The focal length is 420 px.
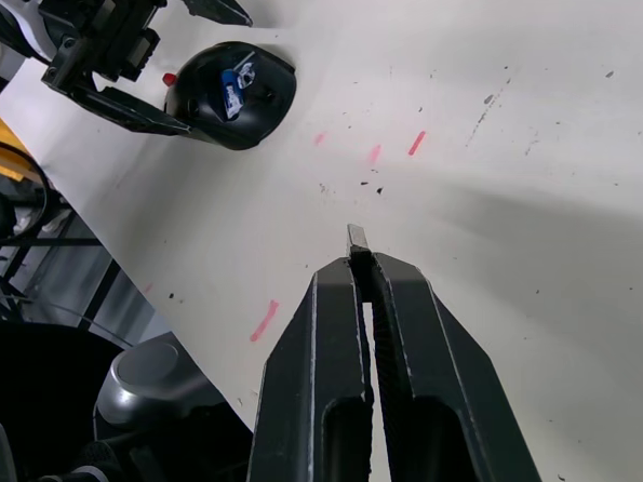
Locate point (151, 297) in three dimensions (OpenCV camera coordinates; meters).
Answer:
(-0.098, 0.033, 0.242)

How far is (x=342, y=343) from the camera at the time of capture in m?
0.07

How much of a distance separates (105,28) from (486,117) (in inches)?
8.66

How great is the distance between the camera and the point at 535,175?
0.14 meters

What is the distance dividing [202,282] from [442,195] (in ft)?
0.43

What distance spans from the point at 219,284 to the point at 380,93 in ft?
0.40

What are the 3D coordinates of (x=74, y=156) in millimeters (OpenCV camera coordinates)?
(-229, -78, 384)

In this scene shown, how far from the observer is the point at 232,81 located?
0.762 feet

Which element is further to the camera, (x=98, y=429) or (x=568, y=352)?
(x=98, y=429)

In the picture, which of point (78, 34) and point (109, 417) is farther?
point (109, 417)

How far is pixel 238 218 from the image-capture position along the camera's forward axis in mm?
222

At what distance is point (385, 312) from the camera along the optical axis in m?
0.07

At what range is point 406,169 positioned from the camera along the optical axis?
173 mm

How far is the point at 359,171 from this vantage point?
0.19 m

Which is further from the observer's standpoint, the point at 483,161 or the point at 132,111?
the point at 132,111

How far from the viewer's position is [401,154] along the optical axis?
177mm

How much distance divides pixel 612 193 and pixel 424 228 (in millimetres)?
60

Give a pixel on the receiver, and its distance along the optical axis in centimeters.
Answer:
(357,241), 10.5 centimeters
